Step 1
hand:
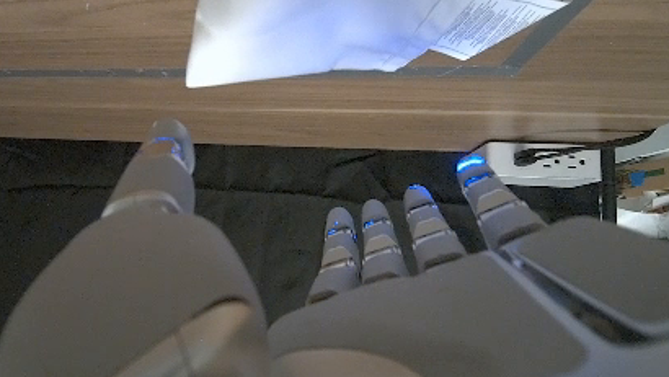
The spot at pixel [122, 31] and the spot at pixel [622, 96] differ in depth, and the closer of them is the spot at pixel [122, 31].
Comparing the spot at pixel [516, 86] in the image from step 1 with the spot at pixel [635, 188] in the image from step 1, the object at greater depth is the spot at pixel [635, 188] in the image from step 1.
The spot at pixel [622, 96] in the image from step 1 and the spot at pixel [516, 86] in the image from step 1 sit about four inches from each other.
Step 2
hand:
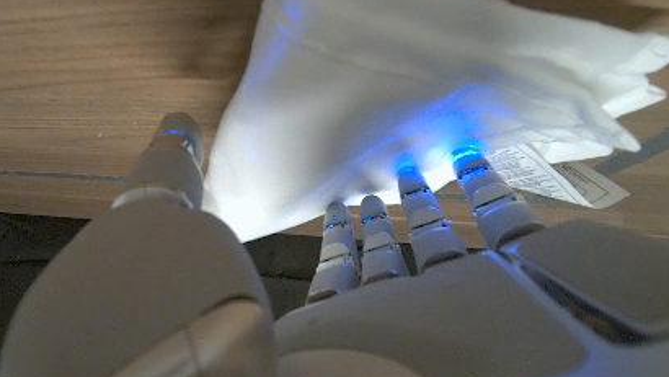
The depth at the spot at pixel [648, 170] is nine inches.
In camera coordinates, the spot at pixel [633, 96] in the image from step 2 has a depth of five inches.
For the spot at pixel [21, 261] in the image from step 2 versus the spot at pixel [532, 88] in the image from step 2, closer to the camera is the spot at pixel [532, 88] in the image from step 2.
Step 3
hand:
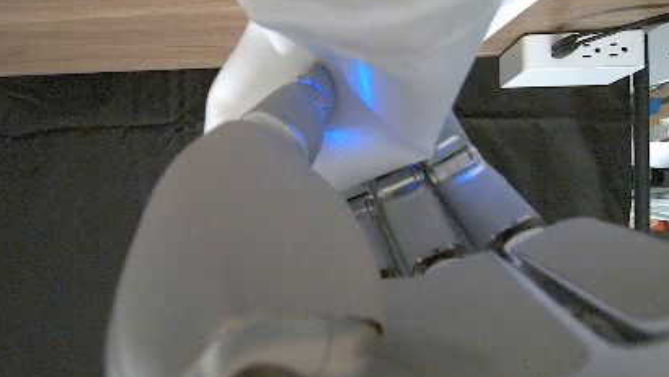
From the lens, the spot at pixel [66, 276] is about twenty-seven inches away.
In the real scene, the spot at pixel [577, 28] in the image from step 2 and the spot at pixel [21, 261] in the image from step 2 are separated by thirty-six inches, point to point.
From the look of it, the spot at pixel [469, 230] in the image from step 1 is twenty-six inches from the camera.
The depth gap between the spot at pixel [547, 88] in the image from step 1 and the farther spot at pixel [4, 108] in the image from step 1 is three inches.
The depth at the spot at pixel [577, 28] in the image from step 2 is five inches.
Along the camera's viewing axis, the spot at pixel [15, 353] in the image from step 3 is twenty-eight inches out.
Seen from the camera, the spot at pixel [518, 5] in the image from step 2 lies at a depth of four inches.
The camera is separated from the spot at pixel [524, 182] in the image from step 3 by twenty-six inches.
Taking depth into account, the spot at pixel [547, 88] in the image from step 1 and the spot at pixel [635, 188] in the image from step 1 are fifty-three inches apart.
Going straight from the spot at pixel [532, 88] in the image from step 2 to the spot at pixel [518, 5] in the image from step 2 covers one inch.
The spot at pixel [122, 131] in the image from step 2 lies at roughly nine inches from the camera.
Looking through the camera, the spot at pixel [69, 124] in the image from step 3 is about twenty-six inches away.
